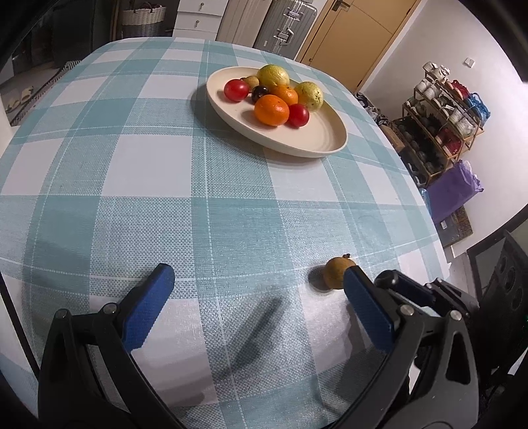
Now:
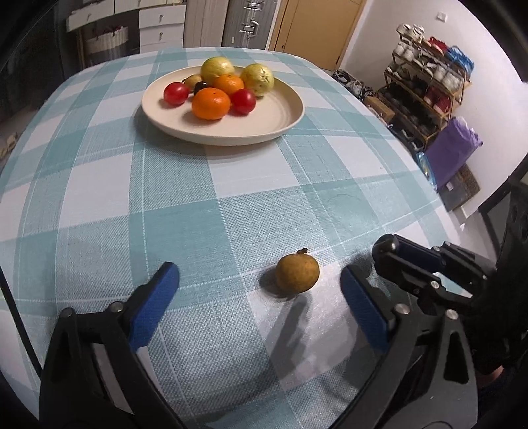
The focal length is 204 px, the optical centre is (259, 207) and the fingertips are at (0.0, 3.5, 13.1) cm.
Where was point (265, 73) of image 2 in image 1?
[318, 94]
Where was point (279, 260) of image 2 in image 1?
[329, 260]
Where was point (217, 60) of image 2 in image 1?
[277, 69]
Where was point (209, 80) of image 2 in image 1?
[267, 86]
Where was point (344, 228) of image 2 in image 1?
[368, 243]
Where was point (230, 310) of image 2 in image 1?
[284, 299]
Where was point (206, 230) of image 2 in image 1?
[267, 226]
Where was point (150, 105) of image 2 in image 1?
[212, 94]
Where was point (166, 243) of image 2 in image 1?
[230, 232]
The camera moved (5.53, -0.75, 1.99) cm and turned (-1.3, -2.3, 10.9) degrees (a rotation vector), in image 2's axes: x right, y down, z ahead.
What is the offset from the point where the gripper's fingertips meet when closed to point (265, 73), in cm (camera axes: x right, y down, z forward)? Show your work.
Match in image 1: (318, 94)
Lens distortion: too large to triangulate
Depth ≈ 22.9 cm
Right of the camera ≈ 0.8 cm
Down from the camera ≈ -17.9 cm
From the fingertips = (right, down, depth) - fingertips = (0.8, -17.9, 22.9) - (0.0, 3.5, 13.1) = (0.8, -21.4, 9.8) cm
Between the fingers? no
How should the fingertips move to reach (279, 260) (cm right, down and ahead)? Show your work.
Match in image 1: (329, 260)
Lens distortion: too large to triangulate
Depth ≈ 12.9 cm
Right of the camera ≈ 1.3 cm
Down from the camera ≈ 3.5 cm
From the fingertips = (right, down, depth) - fingertips = (1.3, 3.5, 12.9) - (0.0, 3.5, 13.1) = (1.3, 0.0, -0.2) cm
Between the fingers? yes
